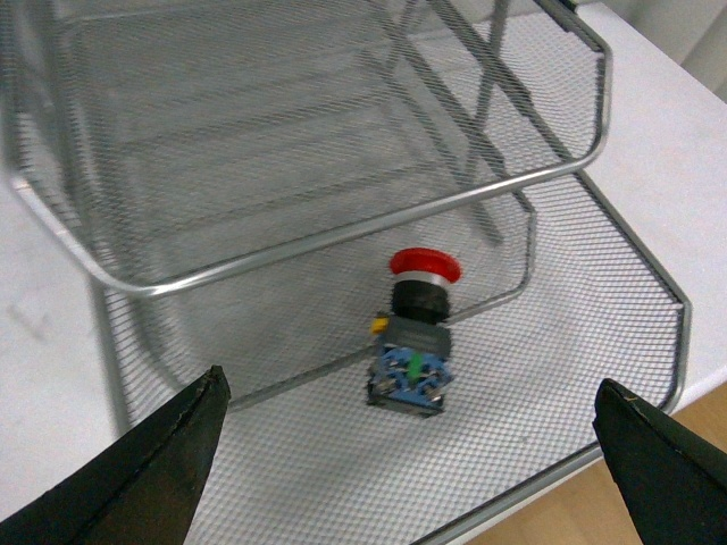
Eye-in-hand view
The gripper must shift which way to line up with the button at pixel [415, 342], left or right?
Right
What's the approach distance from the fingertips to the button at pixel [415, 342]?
91 mm
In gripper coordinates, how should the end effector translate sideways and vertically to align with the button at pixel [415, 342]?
16 mm to the right / 62 mm down
